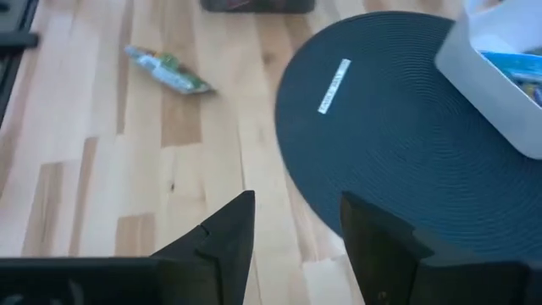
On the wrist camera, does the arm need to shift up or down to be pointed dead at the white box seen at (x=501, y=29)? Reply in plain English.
Nudge it up.
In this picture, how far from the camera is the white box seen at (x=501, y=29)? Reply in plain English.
The camera is 37.6 cm from the white box seen at (x=501, y=29).
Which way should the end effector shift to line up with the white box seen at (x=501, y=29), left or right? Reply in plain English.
From what I can see, right.
